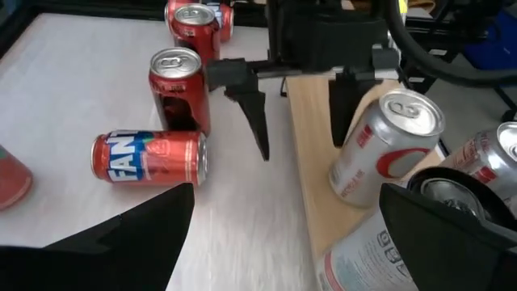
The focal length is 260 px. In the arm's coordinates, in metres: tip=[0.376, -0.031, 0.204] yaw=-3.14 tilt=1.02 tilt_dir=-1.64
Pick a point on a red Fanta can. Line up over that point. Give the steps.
Red Fanta can: pixel (14, 173)
Where the gripper would land: (247, 289)
Gap right in the image ≈ -0.257 m
Gap up in the image ≈ 0.097 m
Image right, in the arm's axes = (cos(yaw), sin(yaw)) = (cos(-3.14), sin(-3.14)) = (-1.000, -0.002)
Image up, in the arm's axes = (-sin(yaw), cos(yaw)) = (0.002, -1.000)
Move = gap right × image right + gap up × image up = -0.257 × (-1.000, -0.002) + 0.097 × (0.002, -1.000) = (0.257, -0.096) m
Goal = tip + move = (0.376, -0.031) + (0.257, -0.096) = (0.633, -0.127) m
Length of the move = √(0.257² + (-0.096)²) = 0.274 m
Already lined up (within 0.02 m)? 0.274 ≥ 0.02, so no
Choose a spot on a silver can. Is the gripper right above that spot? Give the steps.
Silver can: pixel (393, 137)
Where the gripper would land: (247, 289)
Gap right in the image ≈ 0.105 m
Gap up in the image ≈ 0.085 m
Image right, in the arm's axes = (cos(yaw), sin(yaw)) = (cos(-3.14), sin(-3.14)) = (-1.000, -0.002)
Image up, in the arm's axes = (-sin(yaw), cos(yaw)) = (0.002, -1.000)
Move = gap right × image right + gap up × image up = 0.105 × (-1.000, -0.002) + 0.085 × (0.002, -1.000) = (-0.105, -0.085) m
Goal = tip + move = (0.376, -0.031) + (-0.105, -0.085) = (0.271, -0.116) m
Length of the move = √((-0.105)² + (-0.085)²) = 0.135 m
Lined up (within 0.02 m)? 0.135 ≥ 0.02, so no
